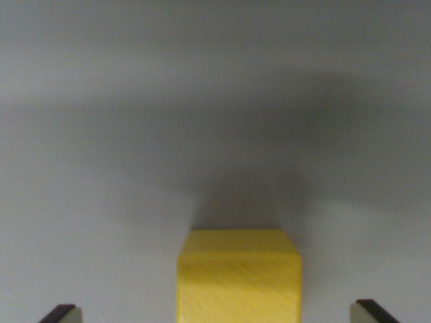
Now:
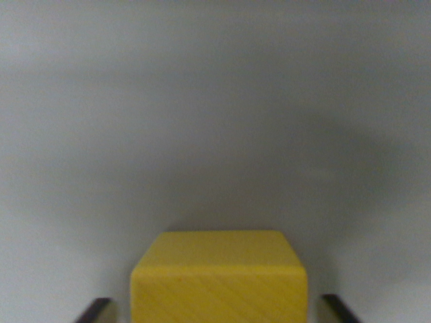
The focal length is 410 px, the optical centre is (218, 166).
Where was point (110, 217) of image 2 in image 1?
[149, 218]
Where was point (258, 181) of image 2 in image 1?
[264, 191]
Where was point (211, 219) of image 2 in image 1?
[227, 220]
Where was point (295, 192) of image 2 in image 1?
[293, 199]
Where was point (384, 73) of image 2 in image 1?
[361, 109]
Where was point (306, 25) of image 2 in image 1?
[301, 73]
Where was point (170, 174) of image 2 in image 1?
[196, 186]
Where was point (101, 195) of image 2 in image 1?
[143, 202]
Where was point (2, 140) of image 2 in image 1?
[67, 160]
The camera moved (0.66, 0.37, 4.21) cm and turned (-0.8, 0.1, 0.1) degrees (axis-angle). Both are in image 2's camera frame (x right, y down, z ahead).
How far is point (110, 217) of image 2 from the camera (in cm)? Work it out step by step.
In image 1: (149, 218)
Lens distortion: small
Without the rotation = (149, 218) rotated by (0.8, -0.1, -0.1) degrees = (148, 212)
Disparity in x = 148 - 110 = 38 px
Pixels from centre = 148 - 218 = -70 px
Depth = (focal length * move right - pixels from centre * move ahead) / disparity = (410 * 0.66 - (-70) * 4.21) / 38 = (270.6 - (-294.7)) / 38 = 565.3 / 38 = 14.9 cm
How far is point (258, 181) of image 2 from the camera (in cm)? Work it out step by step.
In image 1: (264, 191)
Lens distortion: small
Without the rotation = (264, 191) rotated by (0.8, -0.1, -0.1) degrees = (263, 185)
Disparity in x = 263 - 258 = 5 px, too small to triangulate
Depth by eye: about 14.4 cm
